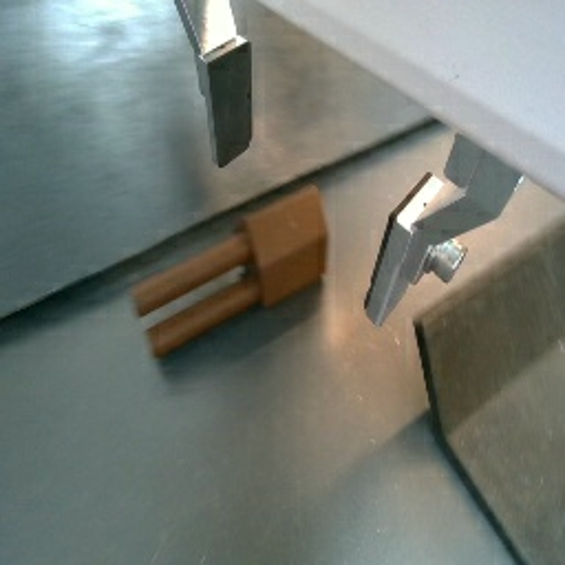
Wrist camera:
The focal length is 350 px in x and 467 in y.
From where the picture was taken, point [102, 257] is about 20.0 centimetres away.
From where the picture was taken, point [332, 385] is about 16.8 centimetres away.
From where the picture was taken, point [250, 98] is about 16.2 centimetres away.
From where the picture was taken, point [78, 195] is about 19.6 centimetres away.
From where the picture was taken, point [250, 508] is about 14.1 centimetres away.
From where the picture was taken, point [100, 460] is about 15.4 centimetres away.
